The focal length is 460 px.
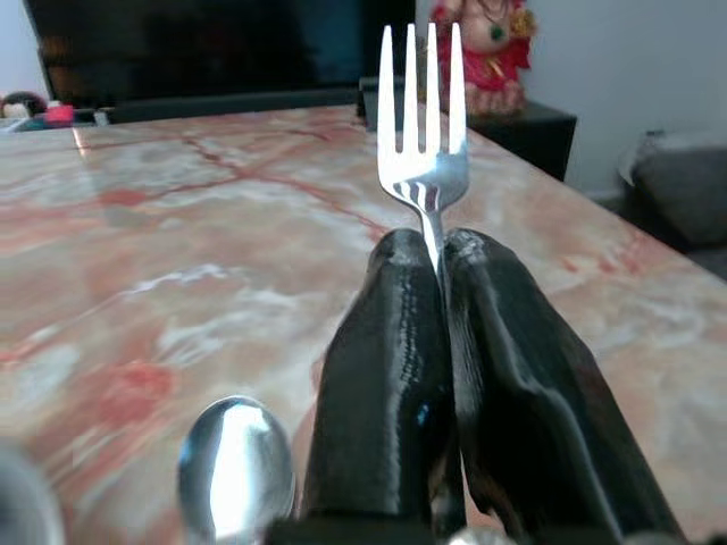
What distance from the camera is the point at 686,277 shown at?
0.301m

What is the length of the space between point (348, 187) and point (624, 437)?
404 millimetres

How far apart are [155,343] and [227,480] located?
12.5 cm

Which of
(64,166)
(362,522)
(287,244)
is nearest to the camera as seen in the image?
(362,522)

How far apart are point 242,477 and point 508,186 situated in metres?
0.378

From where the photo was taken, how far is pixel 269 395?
0.217 metres

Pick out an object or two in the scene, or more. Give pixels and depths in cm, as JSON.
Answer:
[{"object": "fork", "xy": [425, 176], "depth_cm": 11.4}]

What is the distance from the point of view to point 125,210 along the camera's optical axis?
42.2cm

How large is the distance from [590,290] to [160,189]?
1.341 ft

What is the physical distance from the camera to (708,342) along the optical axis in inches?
9.60

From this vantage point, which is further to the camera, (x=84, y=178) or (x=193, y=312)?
(x=84, y=178)

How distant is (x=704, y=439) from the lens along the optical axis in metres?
0.190

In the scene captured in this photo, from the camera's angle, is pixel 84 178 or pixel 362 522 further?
pixel 84 178

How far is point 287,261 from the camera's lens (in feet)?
1.080

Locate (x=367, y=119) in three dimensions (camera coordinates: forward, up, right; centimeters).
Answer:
(66.7, 21.7, 0.5)

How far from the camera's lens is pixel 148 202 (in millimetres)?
437

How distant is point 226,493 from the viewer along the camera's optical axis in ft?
0.500

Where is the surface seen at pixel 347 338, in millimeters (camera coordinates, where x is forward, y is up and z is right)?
(68, -11, -3)
